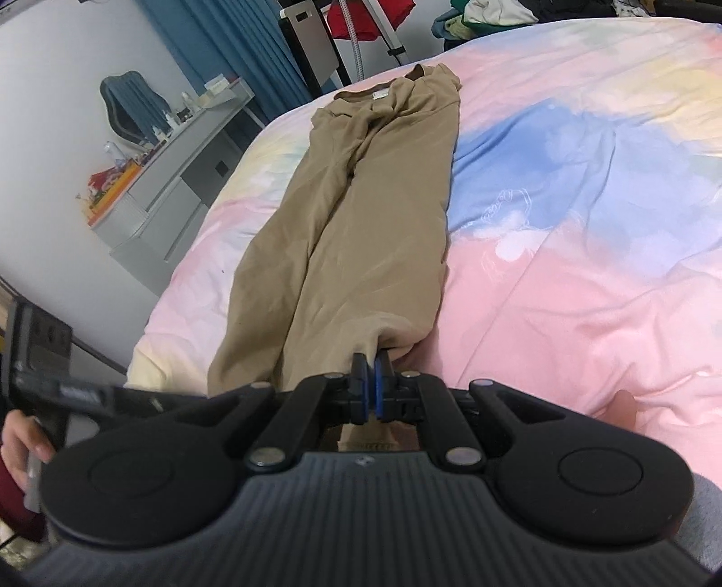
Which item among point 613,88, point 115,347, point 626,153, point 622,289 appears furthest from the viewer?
point 115,347

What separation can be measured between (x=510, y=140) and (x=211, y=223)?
20.77 inches

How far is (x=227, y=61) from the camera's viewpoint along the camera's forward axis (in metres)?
1.68

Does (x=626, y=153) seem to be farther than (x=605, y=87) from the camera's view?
No

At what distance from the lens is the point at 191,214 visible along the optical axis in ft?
4.33

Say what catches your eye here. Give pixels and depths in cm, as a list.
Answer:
- pastel bedspread (586,294): 20.3 cm
- grey desk (180,180): 126.9 cm

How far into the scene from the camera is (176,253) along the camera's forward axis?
1229 mm

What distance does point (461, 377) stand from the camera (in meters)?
0.22

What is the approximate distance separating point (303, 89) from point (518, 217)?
77.07 inches

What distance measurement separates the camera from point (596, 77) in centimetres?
34.8

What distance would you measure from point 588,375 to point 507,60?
56.3 cm

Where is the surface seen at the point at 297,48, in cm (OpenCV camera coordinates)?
(-24.1, -80.7, 93.1)

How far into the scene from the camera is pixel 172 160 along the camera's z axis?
4.035ft

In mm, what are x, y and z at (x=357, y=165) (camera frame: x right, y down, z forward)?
(-13, -156, 425)

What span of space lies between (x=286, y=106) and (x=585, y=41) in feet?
6.18

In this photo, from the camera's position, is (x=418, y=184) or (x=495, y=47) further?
(x=495, y=47)

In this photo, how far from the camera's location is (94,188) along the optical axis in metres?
1.10

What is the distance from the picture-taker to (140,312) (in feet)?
4.54
